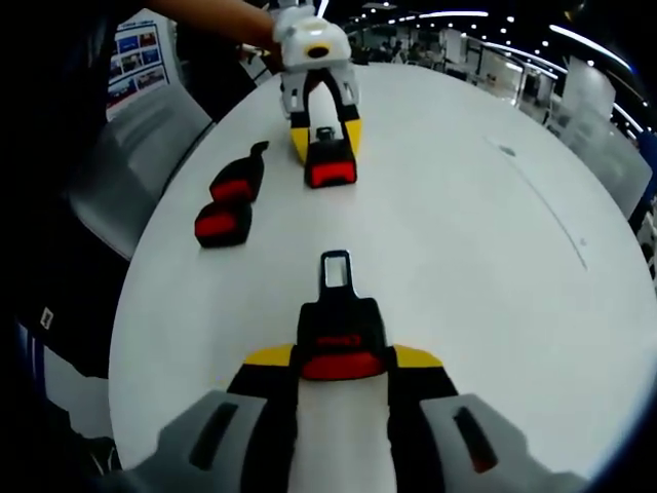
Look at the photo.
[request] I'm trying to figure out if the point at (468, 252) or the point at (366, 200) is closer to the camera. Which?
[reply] Should be the point at (468, 252).
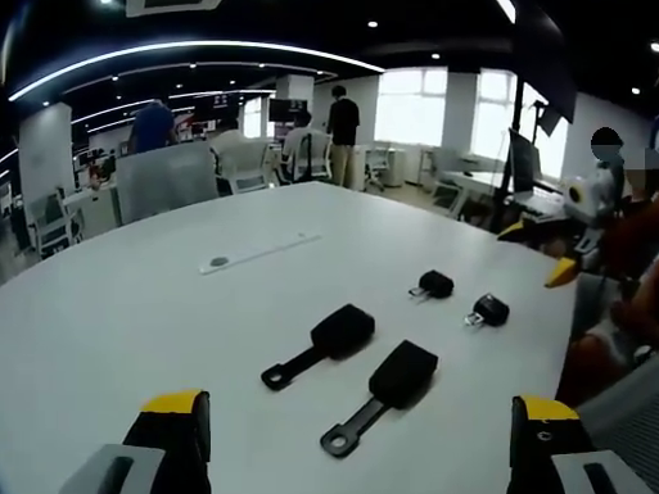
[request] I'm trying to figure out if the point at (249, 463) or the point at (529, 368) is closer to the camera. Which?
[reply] Should be the point at (249, 463).
